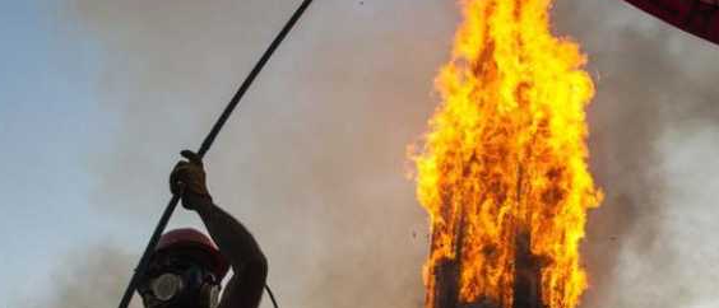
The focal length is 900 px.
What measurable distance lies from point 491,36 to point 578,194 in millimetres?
7585

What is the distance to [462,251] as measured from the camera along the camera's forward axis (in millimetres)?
28505

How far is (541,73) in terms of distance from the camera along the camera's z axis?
1275 inches

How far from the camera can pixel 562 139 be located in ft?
102

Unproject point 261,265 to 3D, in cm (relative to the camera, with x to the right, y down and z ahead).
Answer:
(-39, 45, 370)

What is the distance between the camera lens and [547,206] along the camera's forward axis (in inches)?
1154

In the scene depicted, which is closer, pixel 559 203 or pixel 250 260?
pixel 250 260

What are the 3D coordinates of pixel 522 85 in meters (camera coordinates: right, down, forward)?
(5.82, -2.45, 31.87)

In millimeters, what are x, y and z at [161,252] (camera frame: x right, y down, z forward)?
(-872, 442, 4148)

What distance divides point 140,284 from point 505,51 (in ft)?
98.5

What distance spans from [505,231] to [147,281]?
25287mm

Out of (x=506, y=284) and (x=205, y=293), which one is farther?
(x=506, y=284)

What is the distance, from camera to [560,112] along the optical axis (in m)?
31.5

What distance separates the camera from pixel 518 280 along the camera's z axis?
2715 cm

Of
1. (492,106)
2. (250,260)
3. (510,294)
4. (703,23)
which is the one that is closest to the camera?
(250,260)

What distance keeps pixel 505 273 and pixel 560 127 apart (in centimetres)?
645

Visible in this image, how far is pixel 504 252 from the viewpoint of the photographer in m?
28.1

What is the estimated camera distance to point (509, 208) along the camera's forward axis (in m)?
28.9

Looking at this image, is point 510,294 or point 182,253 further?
point 510,294

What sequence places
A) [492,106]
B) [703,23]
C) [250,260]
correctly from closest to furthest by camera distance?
[250,260]
[703,23]
[492,106]

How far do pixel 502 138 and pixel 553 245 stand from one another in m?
4.35

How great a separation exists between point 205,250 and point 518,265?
24.2 m

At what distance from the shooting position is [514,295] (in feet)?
87.7
